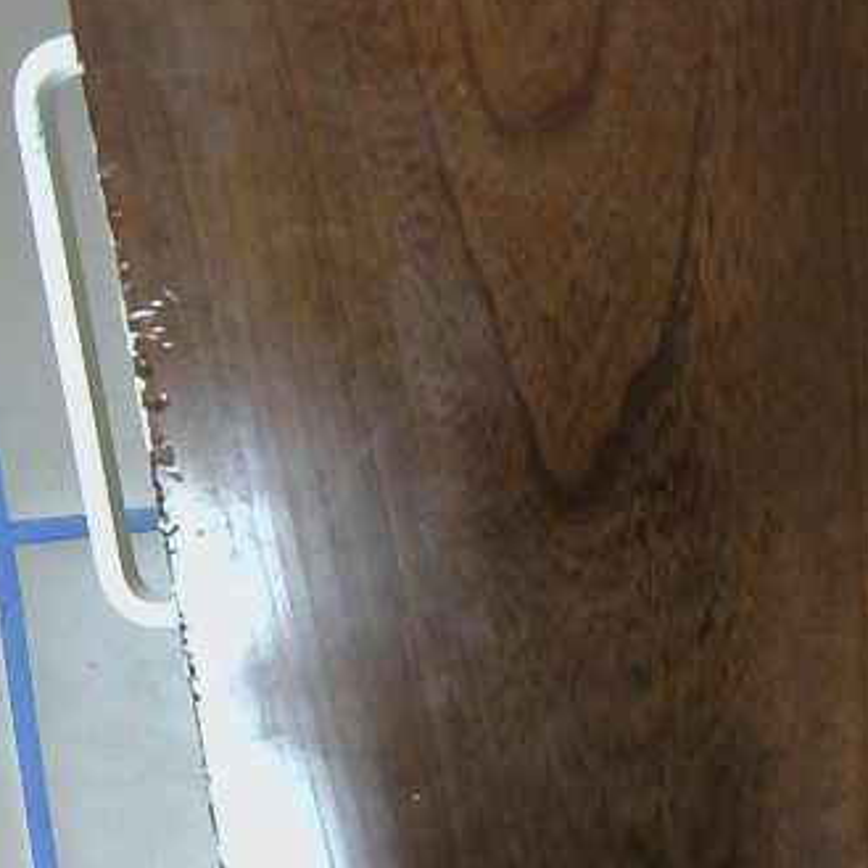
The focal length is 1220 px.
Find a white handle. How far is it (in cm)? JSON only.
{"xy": [85, 333], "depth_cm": 35.7}
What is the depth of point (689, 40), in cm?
29.2
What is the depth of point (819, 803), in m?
0.311
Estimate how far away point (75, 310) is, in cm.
35.4
